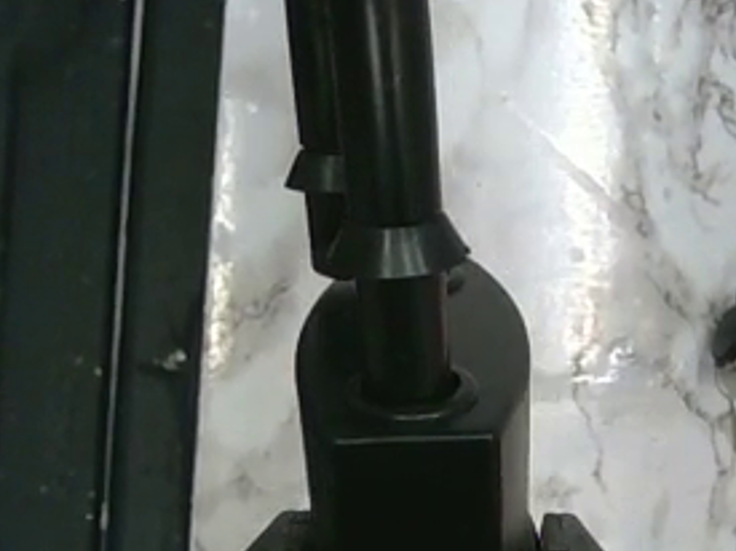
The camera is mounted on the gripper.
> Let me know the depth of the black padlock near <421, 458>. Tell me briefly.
Maybe 97 mm.
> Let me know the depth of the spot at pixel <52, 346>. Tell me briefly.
Maybe 426 mm.
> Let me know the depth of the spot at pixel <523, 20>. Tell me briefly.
Maybe 432 mm.
